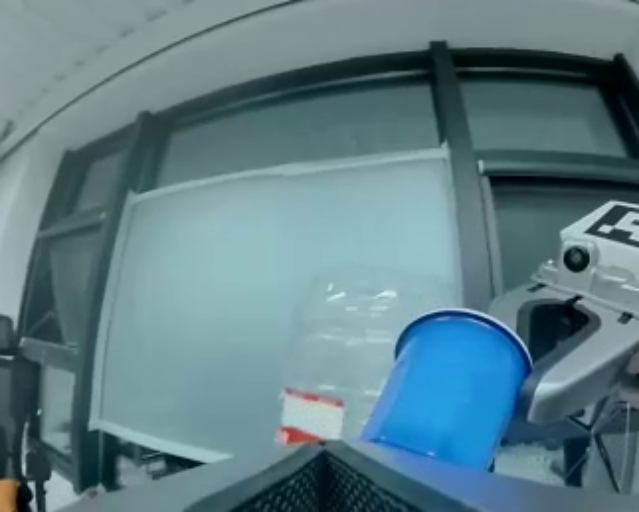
cup visible:
True
pixel x=188, y=137 z distance from camera:
6 feet
